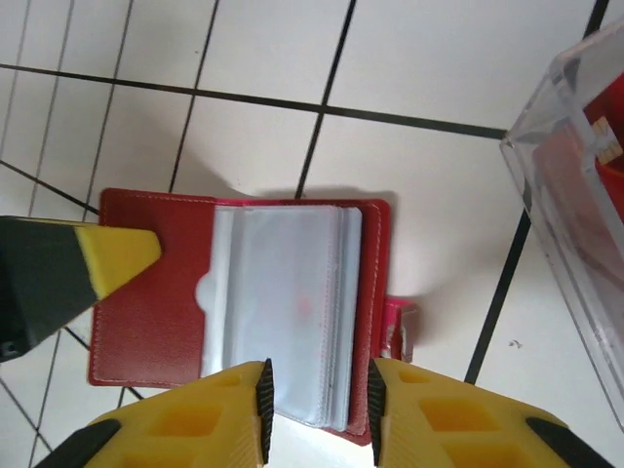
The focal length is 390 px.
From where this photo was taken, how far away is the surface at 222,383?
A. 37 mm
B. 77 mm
B
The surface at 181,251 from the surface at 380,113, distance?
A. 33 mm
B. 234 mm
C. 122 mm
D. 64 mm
C
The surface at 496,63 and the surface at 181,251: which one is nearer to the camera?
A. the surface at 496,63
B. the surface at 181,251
A
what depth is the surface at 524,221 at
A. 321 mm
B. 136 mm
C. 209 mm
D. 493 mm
B
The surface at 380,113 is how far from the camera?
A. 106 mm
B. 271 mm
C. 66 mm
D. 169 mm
D
